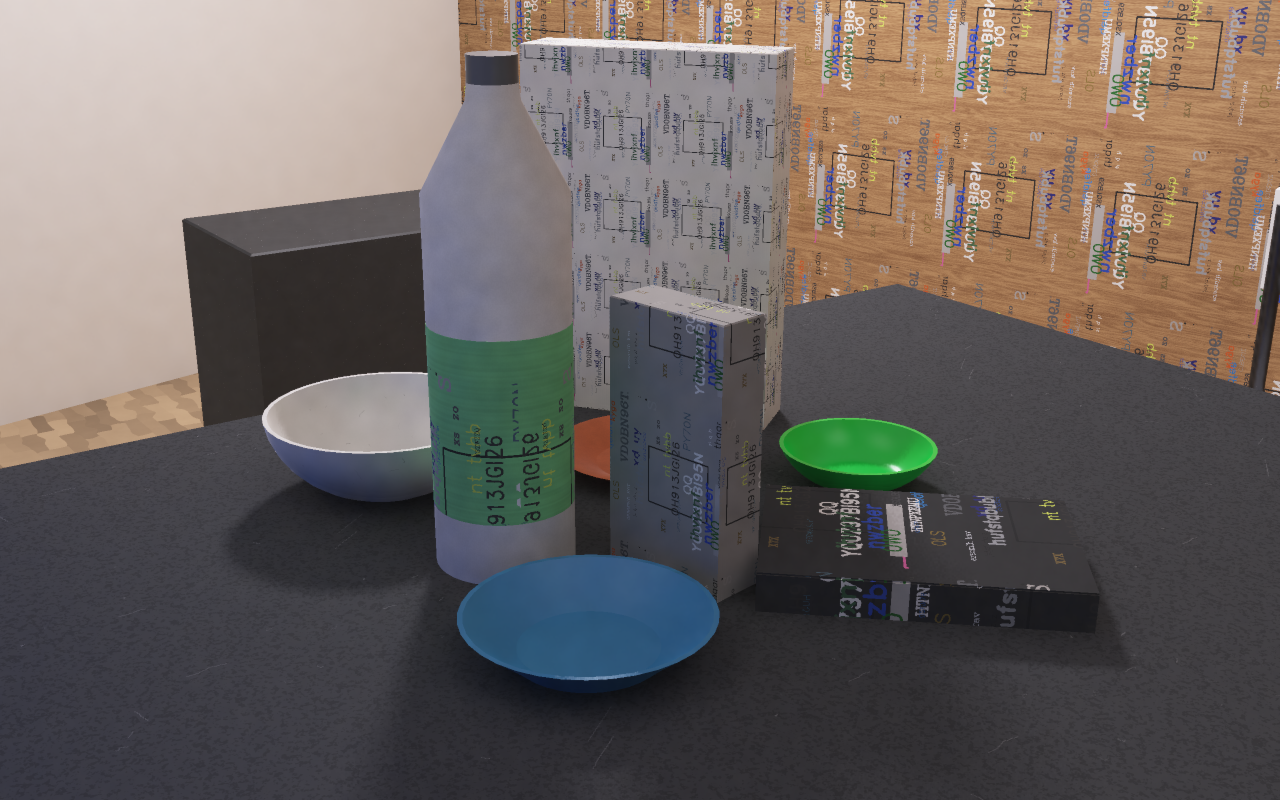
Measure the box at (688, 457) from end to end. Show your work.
Real size ≈ 16.8 cm
Edge pixels: (688, 294), (688, 575)
Apparent size = 575 - 294 = 281 px
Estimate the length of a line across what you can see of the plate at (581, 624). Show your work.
Real size ≈ 14.1 cm
Edge pixels: (457, 624), (717, 624)
Apparent size = 717 - 457 = 260 px
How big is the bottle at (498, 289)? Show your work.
Real size ≈ 30.2 cm
Edge pixels: (489, 51), (509, 567)
Apparent size = sqrt((509 - 489)^2 + (567 - 51)^2) = 516 px
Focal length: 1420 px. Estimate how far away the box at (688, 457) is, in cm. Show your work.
Distance from the camera = focal length * real size / apparent size = 1420 * 16.8 / 281 = 84.9 cm
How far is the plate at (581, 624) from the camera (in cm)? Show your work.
Distance from the camera = focal length * real size / apparent size = 1420 * 14.1 / 260 = 77.0 cm
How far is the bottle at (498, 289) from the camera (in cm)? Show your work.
Distance from the camera = focal length * real size / apparent size = 1420 * 30.2 / 516 = 83.1 cm
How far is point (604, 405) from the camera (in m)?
1.150
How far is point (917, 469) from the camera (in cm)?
96.8
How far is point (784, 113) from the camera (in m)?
1.054
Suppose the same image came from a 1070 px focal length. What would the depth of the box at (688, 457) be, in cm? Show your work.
Distance from the camera = focal length * real size / apparent size = 1070 * 16.8 / 281 = 64.0 cm
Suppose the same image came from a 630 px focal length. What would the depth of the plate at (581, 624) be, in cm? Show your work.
Distance from the camera = focal length * real size / apparent size = 630 * 14.1 / 260 = 34.2 cm
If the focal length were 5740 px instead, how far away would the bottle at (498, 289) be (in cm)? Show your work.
Distance from the camera = focal length * real size / apparent size = 5740 * 30.2 / 516 = 335.9 cm
